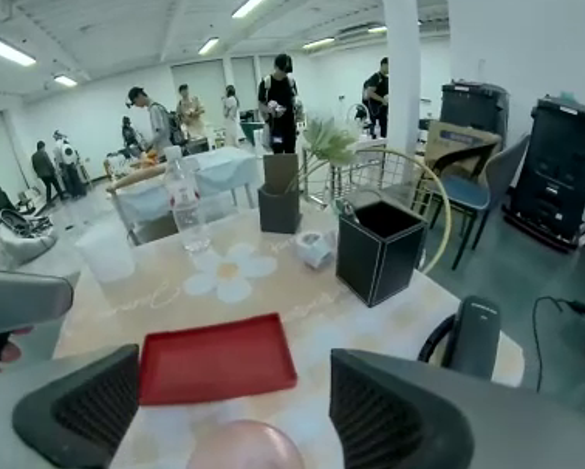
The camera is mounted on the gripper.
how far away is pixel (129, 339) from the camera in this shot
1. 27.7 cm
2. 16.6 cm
1. 27.7 cm
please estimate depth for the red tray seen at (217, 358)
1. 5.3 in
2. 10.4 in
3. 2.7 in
2. 10.4 in
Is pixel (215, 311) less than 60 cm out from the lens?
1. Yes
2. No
1. Yes
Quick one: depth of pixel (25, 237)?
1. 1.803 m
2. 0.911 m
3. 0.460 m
1. 1.803 m
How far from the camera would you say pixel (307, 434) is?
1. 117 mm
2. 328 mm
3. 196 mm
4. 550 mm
3. 196 mm
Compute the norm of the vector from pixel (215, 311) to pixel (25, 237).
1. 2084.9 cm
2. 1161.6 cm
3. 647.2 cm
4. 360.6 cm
4. 360.6 cm
